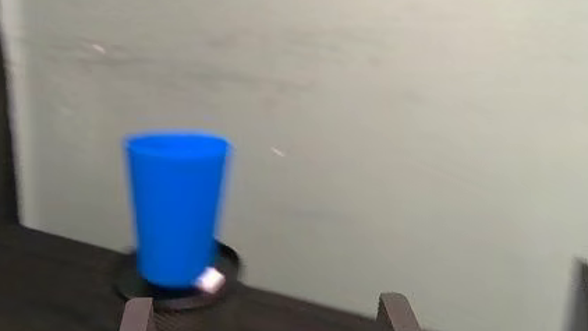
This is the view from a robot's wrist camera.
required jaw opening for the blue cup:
4.9 centimeters.
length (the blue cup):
9.4 centimeters.
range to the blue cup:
29.3 centimeters.
